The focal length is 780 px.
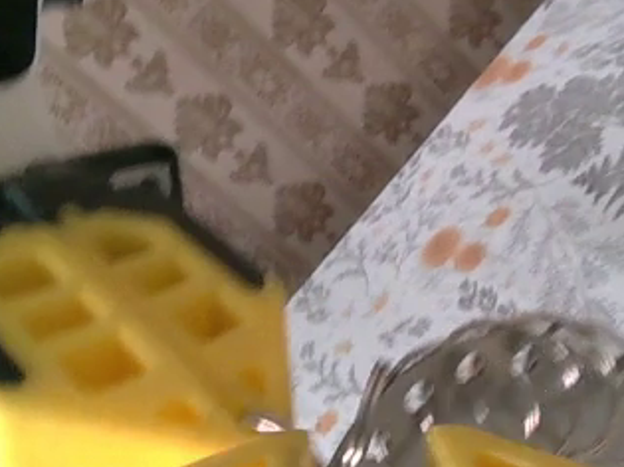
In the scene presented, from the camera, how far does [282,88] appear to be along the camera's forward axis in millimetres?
776

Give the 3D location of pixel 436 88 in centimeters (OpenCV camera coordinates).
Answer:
(13.7, -16.0, 83.3)

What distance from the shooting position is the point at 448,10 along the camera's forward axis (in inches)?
32.06

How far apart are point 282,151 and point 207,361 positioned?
2.254 feet

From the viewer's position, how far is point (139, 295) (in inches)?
4.94

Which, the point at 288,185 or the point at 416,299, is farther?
the point at 288,185

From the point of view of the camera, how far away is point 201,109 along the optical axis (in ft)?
2.48

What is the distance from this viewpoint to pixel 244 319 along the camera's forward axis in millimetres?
125

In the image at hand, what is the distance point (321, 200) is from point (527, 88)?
0.25 m

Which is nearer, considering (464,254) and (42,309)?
(42,309)

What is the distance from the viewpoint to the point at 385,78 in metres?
0.81

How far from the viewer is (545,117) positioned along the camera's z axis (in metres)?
0.63

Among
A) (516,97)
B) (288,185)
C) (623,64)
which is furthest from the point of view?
(288,185)

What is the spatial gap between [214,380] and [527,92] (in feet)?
2.03

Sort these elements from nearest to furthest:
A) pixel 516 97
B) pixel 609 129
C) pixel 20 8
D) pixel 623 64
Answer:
pixel 20 8 → pixel 609 129 → pixel 623 64 → pixel 516 97

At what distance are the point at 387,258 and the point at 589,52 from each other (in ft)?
0.82

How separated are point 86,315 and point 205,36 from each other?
652mm

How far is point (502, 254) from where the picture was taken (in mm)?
564

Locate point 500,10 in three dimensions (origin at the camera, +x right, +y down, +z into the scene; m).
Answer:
(0.210, -0.248, 0.834)

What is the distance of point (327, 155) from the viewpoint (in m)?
0.81

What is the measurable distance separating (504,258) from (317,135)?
0.993 ft

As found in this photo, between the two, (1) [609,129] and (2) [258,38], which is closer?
(1) [609,129]

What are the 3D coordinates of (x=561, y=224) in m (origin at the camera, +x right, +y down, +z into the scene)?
(0.176, -0.006, 0.535)
